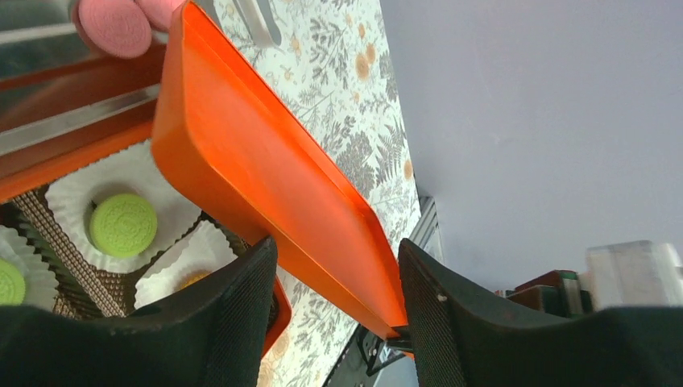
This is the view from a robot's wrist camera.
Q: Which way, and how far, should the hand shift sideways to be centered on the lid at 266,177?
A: 4.4cm to the left.
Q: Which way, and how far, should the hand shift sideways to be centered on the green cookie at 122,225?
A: 14.8cm to the left.
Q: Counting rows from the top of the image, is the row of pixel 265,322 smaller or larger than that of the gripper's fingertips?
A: The row number is larger for pixel 265,322.
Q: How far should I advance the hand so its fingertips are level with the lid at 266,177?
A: 6.1cm more.
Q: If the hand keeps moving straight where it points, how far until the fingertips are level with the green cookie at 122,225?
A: Around 5.4cm to go.
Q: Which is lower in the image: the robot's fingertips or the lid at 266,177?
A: The robot's fingertips are lower in the image.
